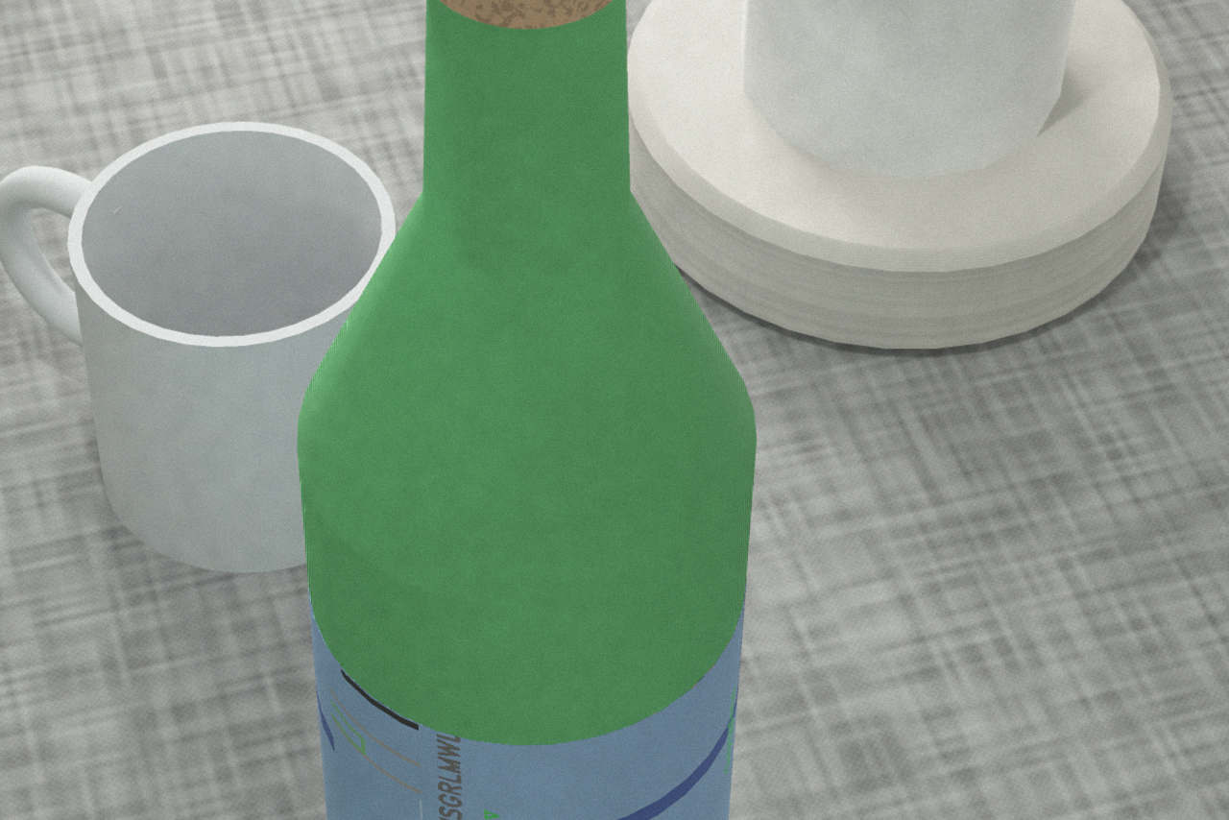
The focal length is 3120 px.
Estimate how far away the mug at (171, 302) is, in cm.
74.3
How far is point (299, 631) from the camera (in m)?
0.724
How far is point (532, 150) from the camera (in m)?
0.451
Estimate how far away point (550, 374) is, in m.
0.475
